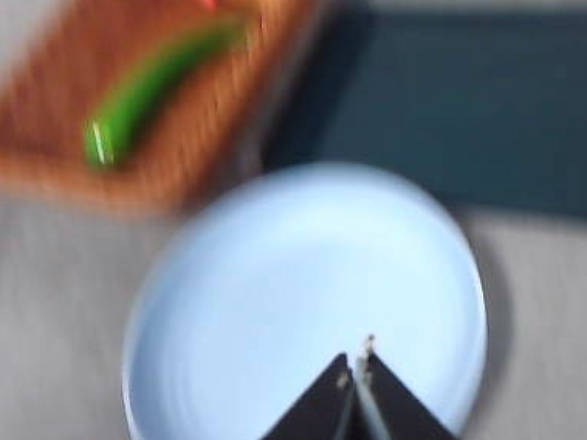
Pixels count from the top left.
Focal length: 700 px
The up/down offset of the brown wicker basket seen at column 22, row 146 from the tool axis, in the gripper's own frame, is 4.5 cm down.
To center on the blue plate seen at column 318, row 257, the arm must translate left.
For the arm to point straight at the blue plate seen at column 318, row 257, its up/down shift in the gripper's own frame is 8.8 cm down.
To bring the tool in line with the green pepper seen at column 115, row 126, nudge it left.
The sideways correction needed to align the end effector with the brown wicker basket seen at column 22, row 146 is 23.0 cm left.
